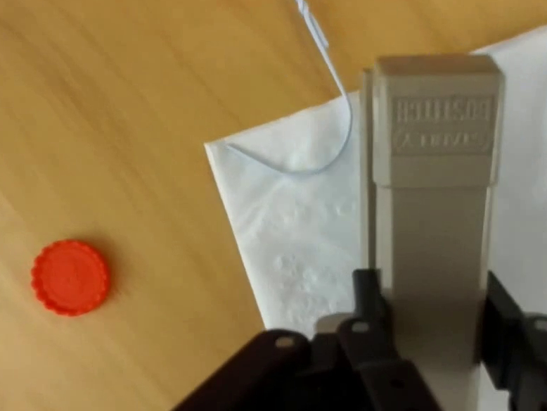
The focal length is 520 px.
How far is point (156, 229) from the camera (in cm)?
22.1
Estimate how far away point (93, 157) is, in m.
0.220
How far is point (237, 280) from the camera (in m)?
0.221
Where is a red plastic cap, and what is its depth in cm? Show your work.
Location: (71, 275)
Opposite edges: (31, 277), (109, 277)
Size in pixels = 109 - 31 = 78 px
Real size: about 3.3 cm
Depth = focal length * real size / size in pixels = 520 * 3.3 / 78 = 22.0 cm
